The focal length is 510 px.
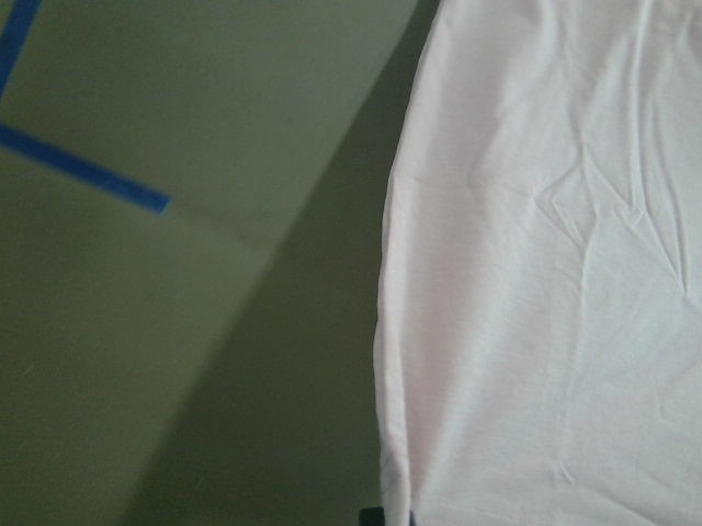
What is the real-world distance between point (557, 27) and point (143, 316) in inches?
9.75

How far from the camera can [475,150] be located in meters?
0.252

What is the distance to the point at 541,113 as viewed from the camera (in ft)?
0.836

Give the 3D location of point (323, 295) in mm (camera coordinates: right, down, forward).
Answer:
(-14, 15, 252)

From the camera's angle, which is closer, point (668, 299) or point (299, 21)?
point (299, 21)

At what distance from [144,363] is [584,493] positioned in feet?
0.760

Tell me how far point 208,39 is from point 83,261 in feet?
0.390

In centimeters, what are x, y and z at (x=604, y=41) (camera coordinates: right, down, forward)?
(12.7, -11.3, 25.6)

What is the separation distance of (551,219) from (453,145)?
0.205ft

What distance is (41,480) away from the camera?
249 millimetres

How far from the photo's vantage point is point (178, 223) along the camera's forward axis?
24.3 centimetres

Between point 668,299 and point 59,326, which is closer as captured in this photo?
point 59,326

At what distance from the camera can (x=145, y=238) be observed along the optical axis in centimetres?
24.1

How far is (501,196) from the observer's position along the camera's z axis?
0.253 meters

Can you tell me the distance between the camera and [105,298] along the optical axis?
242 mm

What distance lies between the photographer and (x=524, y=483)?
254 mm

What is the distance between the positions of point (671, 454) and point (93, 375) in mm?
302

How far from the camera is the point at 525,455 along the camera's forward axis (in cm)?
25.4

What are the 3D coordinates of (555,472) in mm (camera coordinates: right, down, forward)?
(103, 105, 258)

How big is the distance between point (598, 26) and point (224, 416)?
0.888 ft
